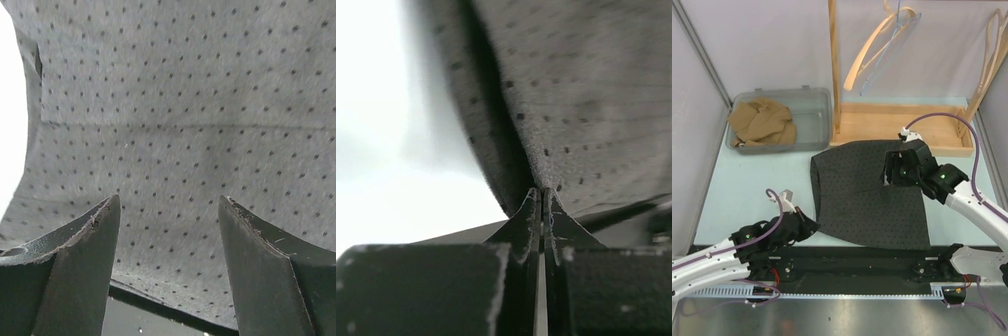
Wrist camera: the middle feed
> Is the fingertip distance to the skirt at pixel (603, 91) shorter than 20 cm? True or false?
true
